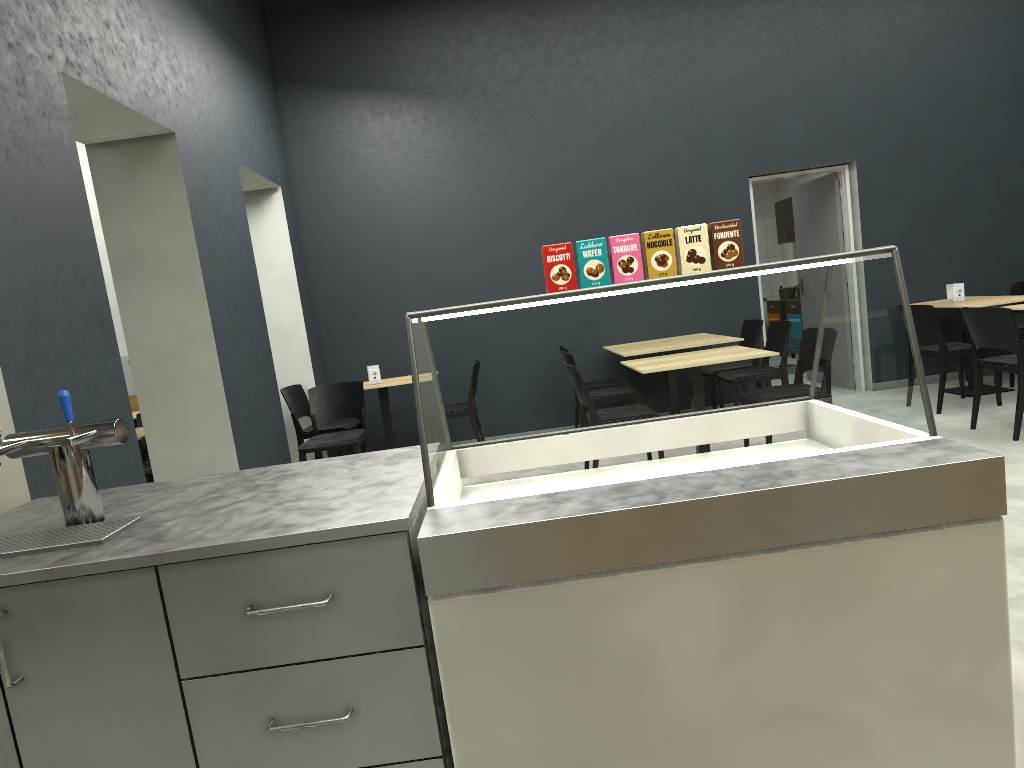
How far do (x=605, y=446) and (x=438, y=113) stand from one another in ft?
14.903

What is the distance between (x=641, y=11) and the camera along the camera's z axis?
5.679 metres

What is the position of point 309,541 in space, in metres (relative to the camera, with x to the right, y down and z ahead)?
(-0.393, 0.305, 1.300)

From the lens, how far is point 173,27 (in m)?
3.858

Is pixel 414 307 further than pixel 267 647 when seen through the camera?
Yes

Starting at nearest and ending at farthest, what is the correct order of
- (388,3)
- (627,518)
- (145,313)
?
(627,518)
(145,313)
(388,3)

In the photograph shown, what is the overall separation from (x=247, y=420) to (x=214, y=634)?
9.837ft

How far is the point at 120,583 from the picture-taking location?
132.1cm

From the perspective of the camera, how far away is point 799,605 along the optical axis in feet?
4.351

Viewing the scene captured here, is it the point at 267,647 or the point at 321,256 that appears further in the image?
the point at 321,256

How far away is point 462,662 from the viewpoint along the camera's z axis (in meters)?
1.325

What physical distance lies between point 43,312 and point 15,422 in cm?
44.2

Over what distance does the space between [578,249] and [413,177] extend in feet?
14.759

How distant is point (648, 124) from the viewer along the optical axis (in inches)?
227.88

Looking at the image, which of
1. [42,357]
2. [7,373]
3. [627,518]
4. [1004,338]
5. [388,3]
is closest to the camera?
[627,518]

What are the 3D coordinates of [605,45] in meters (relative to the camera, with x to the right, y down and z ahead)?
(0.795, -2.879, 5.705)

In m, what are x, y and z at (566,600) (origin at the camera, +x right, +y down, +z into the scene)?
(0.107, 0.424, 1.315)

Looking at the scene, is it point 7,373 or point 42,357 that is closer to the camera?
point 7,373

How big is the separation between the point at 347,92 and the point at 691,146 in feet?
9.803

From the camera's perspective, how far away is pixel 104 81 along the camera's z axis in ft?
9.984

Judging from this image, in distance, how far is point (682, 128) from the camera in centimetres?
579.8

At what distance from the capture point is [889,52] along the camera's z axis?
5760 millimetres

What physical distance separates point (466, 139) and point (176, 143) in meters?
2.652
